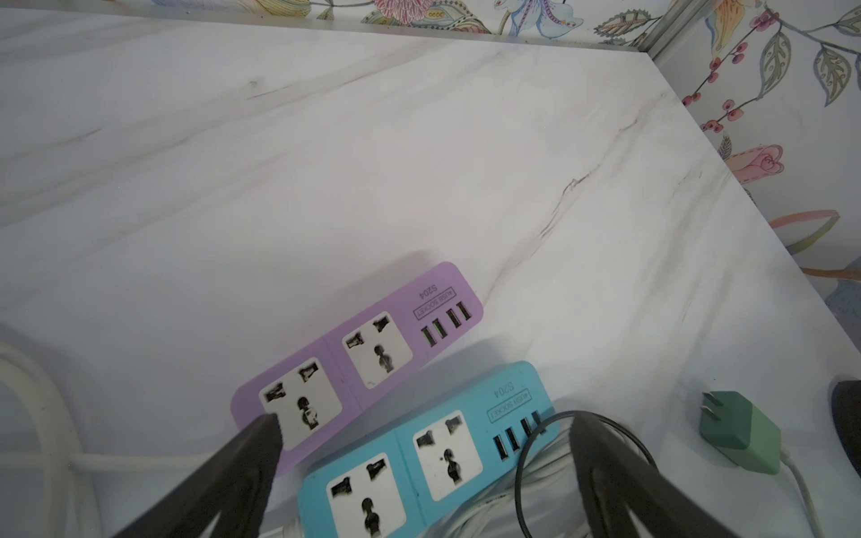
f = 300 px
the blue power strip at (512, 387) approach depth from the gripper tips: 7.9 cm
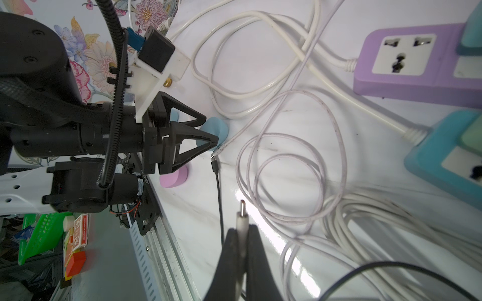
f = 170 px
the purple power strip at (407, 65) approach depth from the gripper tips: 9.2 cm
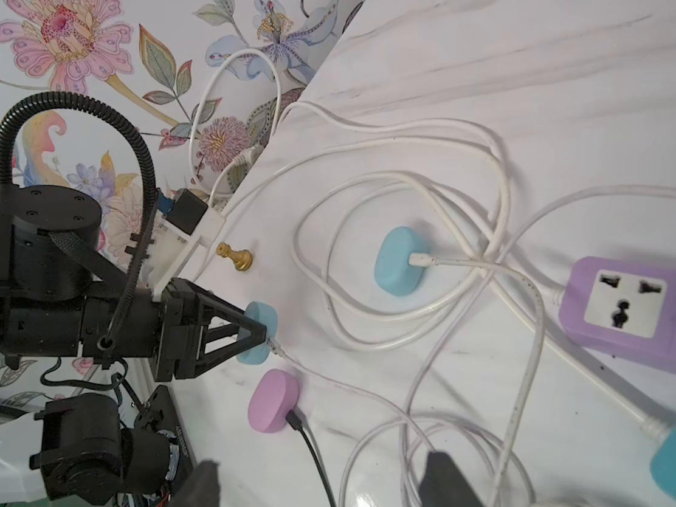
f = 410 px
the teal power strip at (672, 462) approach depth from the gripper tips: 7.9 cm
